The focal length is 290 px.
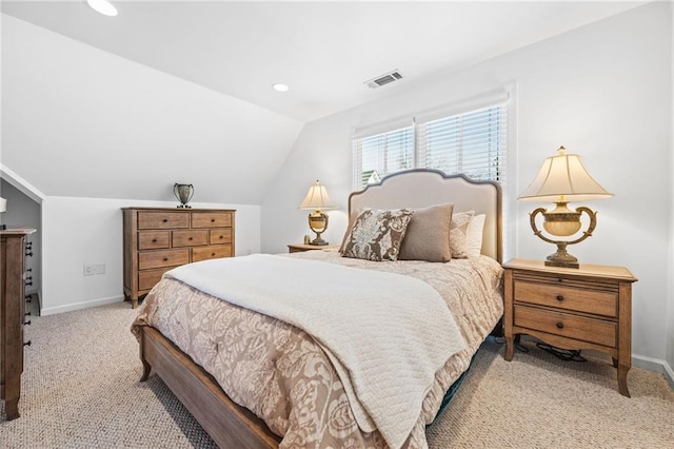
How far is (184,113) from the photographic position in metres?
3.13

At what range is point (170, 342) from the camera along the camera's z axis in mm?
1549

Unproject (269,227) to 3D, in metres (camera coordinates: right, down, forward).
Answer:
(-1.12, 0.04, 4.81)

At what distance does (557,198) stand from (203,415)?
2424 mm

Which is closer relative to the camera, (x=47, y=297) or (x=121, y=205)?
(x=47, y=297)

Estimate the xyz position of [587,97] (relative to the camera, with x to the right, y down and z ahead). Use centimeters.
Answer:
(181, -92, 211)

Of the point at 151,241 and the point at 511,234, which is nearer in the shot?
the point at 511,234

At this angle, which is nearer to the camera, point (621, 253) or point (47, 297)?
point (621, 253)

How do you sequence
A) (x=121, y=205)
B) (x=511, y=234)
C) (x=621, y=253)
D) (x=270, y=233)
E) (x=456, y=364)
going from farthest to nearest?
(x=270, y=233) → (x=121, y=205) → (x=511, y=234) → (x=621, y=253) → (x=456, y=364)

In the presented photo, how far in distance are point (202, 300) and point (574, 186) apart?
2233 mm

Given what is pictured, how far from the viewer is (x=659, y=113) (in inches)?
74.0

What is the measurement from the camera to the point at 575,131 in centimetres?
216

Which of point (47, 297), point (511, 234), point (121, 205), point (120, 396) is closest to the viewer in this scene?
point (120, 396)

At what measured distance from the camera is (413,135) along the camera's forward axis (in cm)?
305

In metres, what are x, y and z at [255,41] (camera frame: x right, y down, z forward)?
(-0.63, -1.40, 2.24)

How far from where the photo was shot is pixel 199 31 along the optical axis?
211cm

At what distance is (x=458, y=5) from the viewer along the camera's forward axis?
189 cm

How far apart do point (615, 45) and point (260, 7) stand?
2.42 m

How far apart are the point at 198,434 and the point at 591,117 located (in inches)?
122

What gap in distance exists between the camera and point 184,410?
1.51 metres

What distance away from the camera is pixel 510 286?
1986 mm

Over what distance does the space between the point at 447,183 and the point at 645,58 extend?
1.46 metres

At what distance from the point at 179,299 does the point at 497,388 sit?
1.85 m
